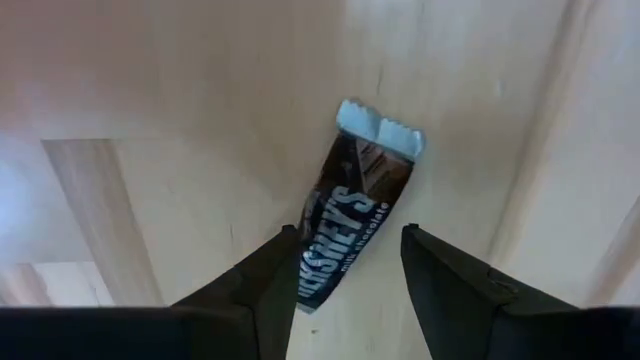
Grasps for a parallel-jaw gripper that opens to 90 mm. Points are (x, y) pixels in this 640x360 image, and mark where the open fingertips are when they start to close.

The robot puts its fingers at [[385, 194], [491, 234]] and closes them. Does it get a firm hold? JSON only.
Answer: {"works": false, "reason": "finger_hits_object"}

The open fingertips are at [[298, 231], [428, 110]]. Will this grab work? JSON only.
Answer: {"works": false, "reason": "finger_hits_object"}

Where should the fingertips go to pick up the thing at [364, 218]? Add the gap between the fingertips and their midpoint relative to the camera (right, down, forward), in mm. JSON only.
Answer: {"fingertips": [[268, 201], [383, 246]], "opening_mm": 50, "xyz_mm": [2, 16, 126]}

